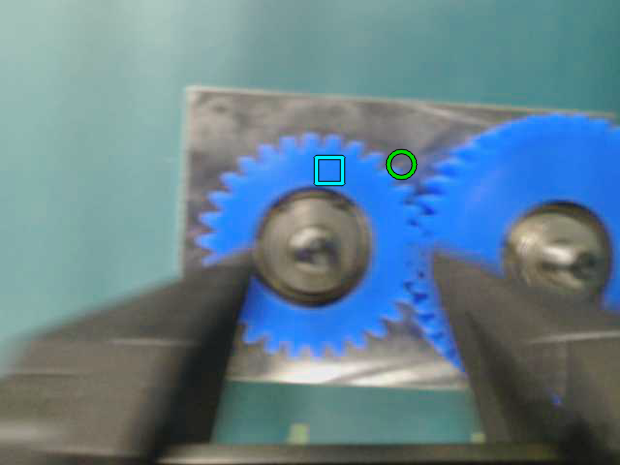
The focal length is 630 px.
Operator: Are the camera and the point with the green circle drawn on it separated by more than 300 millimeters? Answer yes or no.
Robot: No.
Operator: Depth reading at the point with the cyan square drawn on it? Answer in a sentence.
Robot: It's roughly 175 millimeters from the lens.
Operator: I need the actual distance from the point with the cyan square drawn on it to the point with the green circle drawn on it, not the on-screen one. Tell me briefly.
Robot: About 49 millimeters.
